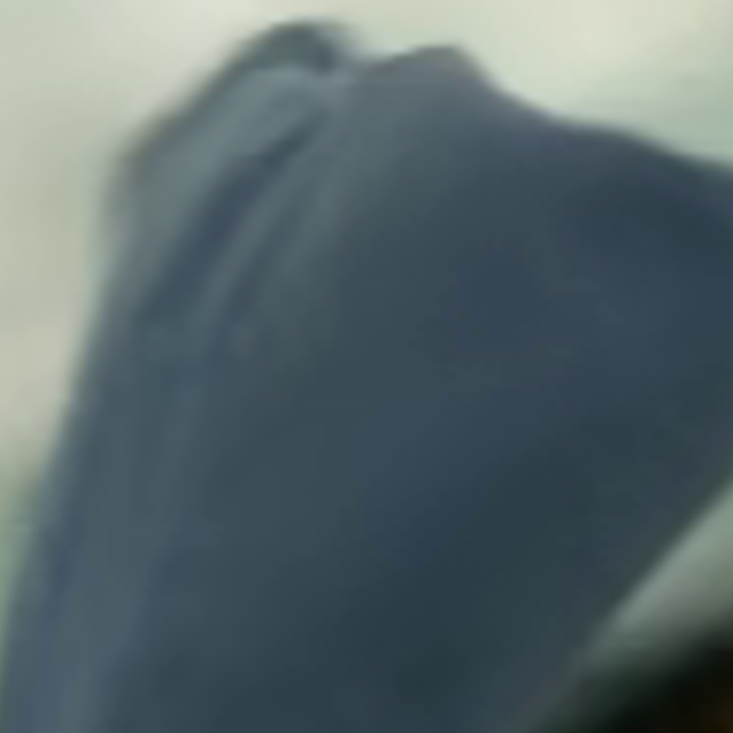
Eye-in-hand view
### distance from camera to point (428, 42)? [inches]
approx. 20 in

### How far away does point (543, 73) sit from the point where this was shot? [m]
approx. 0.51 m

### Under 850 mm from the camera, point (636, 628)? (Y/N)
Y

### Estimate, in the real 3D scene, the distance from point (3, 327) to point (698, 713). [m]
approx. 0.22 m

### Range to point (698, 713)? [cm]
approx. 46 cm

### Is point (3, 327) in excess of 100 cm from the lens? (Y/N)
N

